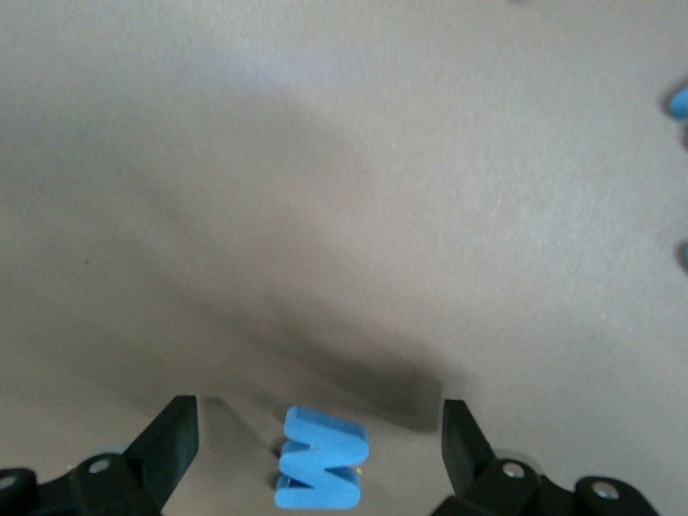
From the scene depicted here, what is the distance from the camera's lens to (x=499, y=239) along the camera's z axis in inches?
5.45

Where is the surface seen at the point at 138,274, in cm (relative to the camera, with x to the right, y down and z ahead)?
(-7.2, 0.4, 14.3)

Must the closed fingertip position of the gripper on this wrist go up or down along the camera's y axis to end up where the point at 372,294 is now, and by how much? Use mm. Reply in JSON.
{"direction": "up", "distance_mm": 51}

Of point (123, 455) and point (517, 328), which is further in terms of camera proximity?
point (517, 328)

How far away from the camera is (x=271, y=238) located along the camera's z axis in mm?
140

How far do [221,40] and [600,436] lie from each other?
0.189 m

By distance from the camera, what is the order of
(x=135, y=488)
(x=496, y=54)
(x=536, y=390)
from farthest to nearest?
(x=536, y=390) → (x=496, y=54) → (x=135, y=488)

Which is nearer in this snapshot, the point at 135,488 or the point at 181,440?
the point at 135,488

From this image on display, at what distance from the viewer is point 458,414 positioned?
135 millimetres

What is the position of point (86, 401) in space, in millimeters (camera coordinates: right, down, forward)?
(-97, 52, 154)

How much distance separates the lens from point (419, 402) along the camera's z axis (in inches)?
5.98

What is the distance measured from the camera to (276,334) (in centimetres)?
14.7

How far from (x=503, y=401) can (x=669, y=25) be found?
5.12 inches

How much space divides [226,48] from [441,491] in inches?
6.85

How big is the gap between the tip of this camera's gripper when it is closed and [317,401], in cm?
1.6

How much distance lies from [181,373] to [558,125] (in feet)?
0.503

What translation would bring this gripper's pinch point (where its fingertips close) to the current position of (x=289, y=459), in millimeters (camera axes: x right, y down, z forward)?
(-10, 9, -15)

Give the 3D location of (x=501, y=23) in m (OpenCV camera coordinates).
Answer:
(0.046, -0.072, 0.124)

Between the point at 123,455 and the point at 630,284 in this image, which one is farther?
the point at 630,284

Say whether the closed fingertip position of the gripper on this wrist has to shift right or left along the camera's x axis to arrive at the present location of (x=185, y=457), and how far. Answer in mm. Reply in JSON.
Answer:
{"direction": "left", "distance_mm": 45}

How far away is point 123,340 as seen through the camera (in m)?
0.148

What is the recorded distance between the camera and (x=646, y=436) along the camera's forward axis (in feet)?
0.501

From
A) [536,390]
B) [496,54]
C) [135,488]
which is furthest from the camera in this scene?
[536,390]

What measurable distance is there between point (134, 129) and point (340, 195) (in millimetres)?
69

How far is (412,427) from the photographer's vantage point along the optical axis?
0.505 ft

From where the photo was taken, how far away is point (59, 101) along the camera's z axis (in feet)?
0.430

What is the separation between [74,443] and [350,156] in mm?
150
